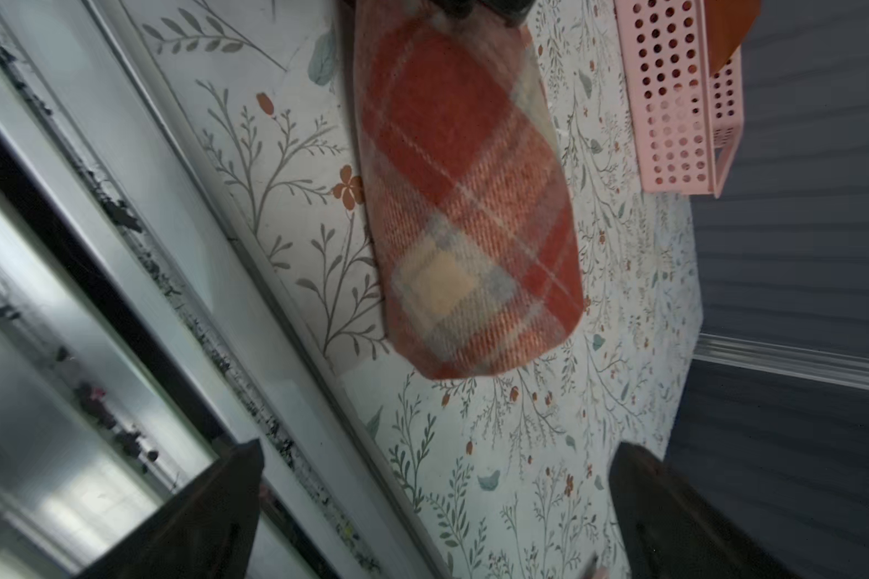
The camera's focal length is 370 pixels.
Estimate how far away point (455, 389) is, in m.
0.239
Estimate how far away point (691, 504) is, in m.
0.073
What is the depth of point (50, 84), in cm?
11.9
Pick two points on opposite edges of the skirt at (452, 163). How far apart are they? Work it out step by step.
Actual size: about 8.4 cm
Opposite edges: (362, 177), (556, 149)
Apparent size = sqrt((556 - 362)^2 + (177 - 149)^2) = 196 px
